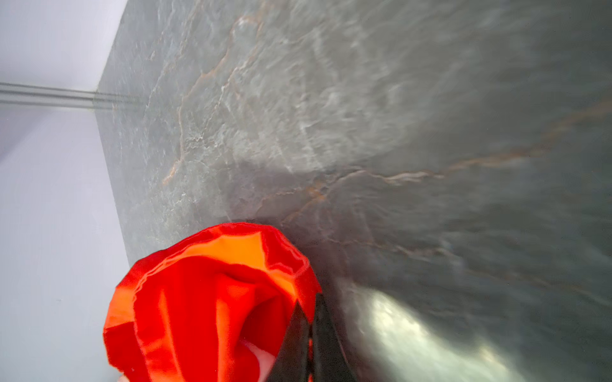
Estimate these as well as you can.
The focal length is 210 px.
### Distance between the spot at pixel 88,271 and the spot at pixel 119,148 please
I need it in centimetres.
Estimated: 35.7 centimetres.

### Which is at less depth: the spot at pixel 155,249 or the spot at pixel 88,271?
The spot at pixel 155,249 is in front.

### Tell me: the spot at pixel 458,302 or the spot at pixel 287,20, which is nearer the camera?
The spot at pixel 458,302.

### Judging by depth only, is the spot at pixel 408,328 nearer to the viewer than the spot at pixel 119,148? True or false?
true

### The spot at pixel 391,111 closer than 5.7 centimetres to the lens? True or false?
false

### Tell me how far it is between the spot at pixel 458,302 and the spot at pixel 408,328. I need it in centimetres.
My estimate is 2.4 centimetres.

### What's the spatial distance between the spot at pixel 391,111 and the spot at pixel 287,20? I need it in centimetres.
6.7 centimetres or so.

